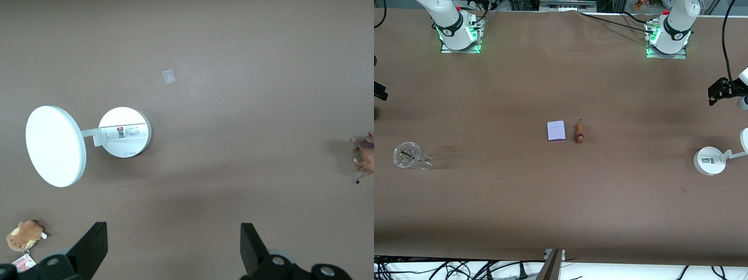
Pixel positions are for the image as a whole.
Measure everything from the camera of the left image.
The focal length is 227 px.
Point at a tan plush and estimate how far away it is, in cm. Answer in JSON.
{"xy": [23, 235], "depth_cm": 55.8}
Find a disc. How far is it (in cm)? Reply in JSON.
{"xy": [124, 133], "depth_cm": 52.8}
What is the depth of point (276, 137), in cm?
54.0
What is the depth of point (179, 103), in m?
0.54
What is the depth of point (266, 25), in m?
0.52
